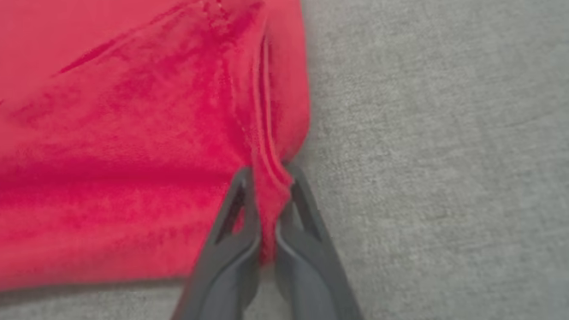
Between the surface at 301,52 and the surface at 453,213, the lens is nearest to the surface at 453,213.
The picture puts the surface at 379,189 at a depth of 10.9cm.
Judging by eye, the surface at 140,305 is 10.7cm from the camera.
The distance between the lens and the surface at 218,117 is 11.4cm.
In this image, the depth of the surface at 113,245 is roughly 10.8cm.
The Euclidean distance from the surface at 128,198 to the surface at 140,305 measures 2.7cm.
The surface at 128,198 sits 11.3cm from the camera.
